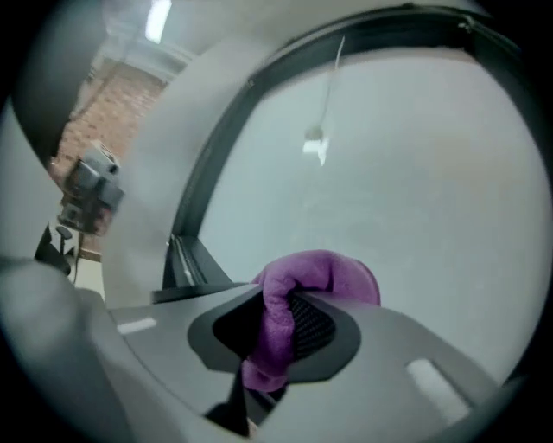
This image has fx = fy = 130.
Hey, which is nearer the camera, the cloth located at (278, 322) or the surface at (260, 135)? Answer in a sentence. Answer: Of the cloth located at (278, 322) and the surface at (260, 135), nearest the camera position is the cloth located at (278, 322).
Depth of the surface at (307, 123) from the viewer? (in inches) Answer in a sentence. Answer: In this image, the depth of the surface at (307, 123) is roughly 9.4 in.
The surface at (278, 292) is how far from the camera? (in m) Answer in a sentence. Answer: The depth of the surface at (278, 292) is 0.089 m.
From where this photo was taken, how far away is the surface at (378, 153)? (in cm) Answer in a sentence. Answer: The z-distance from the camera to the surface at (378, 153) is 14.1 cm.
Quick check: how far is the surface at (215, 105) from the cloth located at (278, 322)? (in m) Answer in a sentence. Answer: The estimated distance from the cloth located at (278, 322) to the surface at (215, 105) is 0.735 m.
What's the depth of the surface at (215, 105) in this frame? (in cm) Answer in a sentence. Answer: The surface at (215, 105) has a depth from the camera of 43.5 cm.
